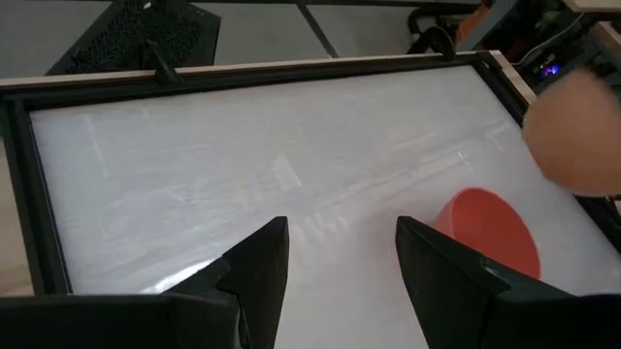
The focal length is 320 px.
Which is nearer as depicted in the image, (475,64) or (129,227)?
(129,227)

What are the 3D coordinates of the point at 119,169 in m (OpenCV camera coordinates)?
(-0.214, -0.010, 0.345)

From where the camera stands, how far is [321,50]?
2.13 meters

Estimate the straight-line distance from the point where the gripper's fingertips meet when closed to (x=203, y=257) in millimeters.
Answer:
267

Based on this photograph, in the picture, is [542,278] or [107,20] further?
[107,20]

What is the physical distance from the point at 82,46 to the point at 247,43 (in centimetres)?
126.4

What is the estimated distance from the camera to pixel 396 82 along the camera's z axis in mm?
648

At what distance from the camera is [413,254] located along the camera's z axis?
0.294 feet

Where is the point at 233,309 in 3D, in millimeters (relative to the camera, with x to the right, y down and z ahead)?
(-14, 23, 55)

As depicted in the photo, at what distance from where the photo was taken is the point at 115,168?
0.34 metres

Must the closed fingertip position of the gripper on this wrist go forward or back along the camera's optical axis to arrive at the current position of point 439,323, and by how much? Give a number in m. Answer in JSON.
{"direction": "back", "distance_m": 0.033}

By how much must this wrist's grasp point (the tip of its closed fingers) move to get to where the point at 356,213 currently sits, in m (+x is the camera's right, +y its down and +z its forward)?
(0.051, 0.031, 0.334)

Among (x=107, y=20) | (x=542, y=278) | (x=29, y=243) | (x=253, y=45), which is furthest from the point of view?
(x=253, y=45)

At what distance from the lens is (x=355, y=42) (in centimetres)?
235.8

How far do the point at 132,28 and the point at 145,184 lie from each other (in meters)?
0.65

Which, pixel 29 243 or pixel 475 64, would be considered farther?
pixel 475 64

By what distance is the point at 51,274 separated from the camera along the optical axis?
272 millimetres

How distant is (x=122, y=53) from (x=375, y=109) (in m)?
0.63

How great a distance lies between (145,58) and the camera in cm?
42.2

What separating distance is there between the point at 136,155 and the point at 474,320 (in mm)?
383

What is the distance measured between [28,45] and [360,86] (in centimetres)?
149.4

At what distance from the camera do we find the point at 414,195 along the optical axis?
0.51 metres

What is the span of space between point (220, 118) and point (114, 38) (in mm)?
549

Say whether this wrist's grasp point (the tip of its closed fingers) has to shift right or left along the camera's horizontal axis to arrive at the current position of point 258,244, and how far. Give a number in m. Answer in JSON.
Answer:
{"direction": "left", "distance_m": 0.024}

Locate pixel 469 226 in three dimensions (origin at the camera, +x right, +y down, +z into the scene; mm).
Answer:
(230, 71, 460)

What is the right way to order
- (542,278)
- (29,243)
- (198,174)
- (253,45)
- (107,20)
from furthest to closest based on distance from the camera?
(253,45) > (107,20) > (542,278) > (198,174) > (29,243)

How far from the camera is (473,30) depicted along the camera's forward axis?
2.56 m
